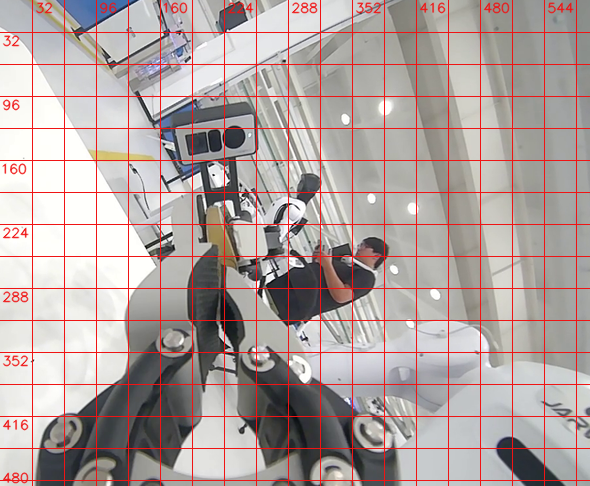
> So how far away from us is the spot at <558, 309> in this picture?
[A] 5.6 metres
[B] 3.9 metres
B
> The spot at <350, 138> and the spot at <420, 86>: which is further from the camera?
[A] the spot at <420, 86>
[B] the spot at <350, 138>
B
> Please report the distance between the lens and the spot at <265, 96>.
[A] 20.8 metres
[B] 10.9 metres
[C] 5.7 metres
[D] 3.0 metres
C
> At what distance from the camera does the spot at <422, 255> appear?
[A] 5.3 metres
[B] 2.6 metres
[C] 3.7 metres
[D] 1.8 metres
A
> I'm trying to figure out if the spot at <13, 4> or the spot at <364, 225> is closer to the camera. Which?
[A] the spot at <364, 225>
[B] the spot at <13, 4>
B
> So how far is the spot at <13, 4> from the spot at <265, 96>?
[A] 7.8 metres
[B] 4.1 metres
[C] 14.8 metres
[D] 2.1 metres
B
